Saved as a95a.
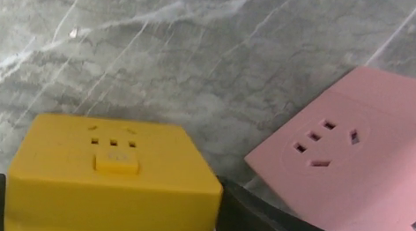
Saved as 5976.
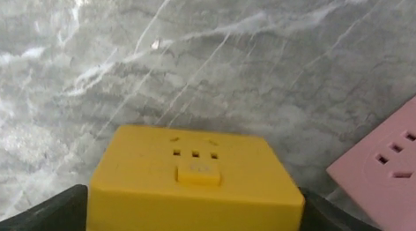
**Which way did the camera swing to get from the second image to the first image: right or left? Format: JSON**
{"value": "right"}

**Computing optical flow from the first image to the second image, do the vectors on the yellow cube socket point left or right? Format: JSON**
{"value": "right"}

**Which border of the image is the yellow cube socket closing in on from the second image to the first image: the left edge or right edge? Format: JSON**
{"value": "left edge"}

